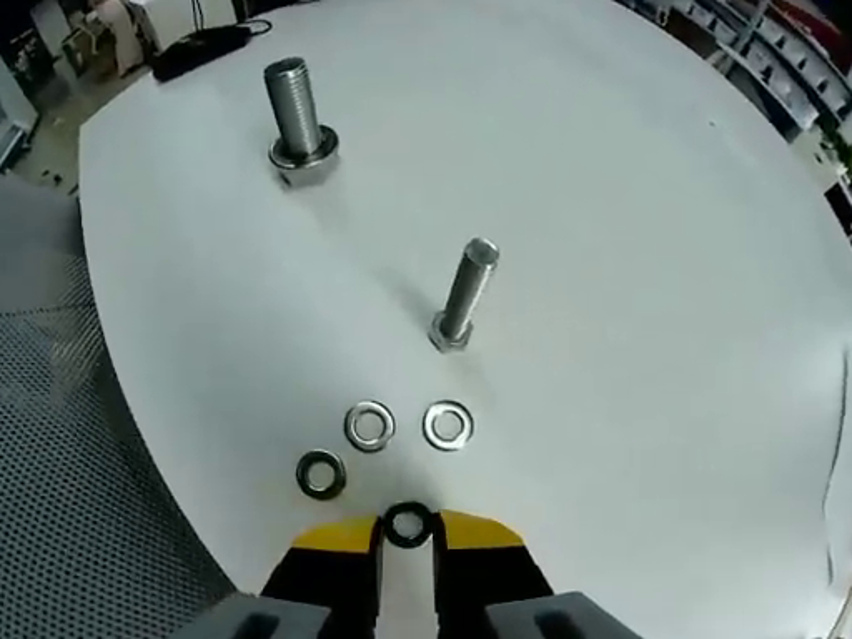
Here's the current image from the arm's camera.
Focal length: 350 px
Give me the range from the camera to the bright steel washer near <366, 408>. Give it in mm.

133

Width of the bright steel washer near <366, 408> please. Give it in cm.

1.9

